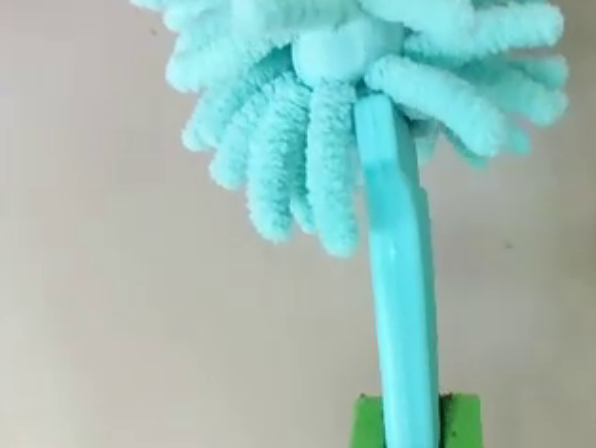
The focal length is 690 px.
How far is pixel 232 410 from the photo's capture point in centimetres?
34.4

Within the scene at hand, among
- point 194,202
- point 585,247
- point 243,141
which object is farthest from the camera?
point 194,202

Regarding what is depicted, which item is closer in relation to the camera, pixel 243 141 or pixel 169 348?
pixel 243 141

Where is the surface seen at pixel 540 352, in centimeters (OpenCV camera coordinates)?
(9.2, 4.9, 24.7)

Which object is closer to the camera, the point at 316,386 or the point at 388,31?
the point at 388,31

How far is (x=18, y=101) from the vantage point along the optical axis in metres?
0.330

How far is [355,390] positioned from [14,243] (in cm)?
21.6

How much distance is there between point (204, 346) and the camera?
33.3 cm

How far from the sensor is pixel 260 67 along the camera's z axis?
12.2cm

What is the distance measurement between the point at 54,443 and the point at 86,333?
0.132 m

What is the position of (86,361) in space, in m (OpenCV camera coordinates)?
(-0.127, 0.079, 0.389)

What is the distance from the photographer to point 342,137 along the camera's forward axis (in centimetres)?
11.3

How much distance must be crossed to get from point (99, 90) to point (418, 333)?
0.233 metres

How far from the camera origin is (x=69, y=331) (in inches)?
15.14

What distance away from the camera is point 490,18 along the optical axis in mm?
105

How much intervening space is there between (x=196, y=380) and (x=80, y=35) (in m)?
0.179

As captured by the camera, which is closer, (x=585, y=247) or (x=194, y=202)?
(x=585, y=247)

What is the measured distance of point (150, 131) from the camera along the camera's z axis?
29.4 cm

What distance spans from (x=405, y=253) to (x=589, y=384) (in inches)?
6.85

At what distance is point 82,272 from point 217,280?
0.091 meters

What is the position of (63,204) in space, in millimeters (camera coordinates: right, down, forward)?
(-121, -11, 341)

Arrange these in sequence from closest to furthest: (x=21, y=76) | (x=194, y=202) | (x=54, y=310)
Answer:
(x=194, y=202) < (x=21, y=76) < (x=54, y=310)

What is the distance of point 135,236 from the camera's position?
0.325 m
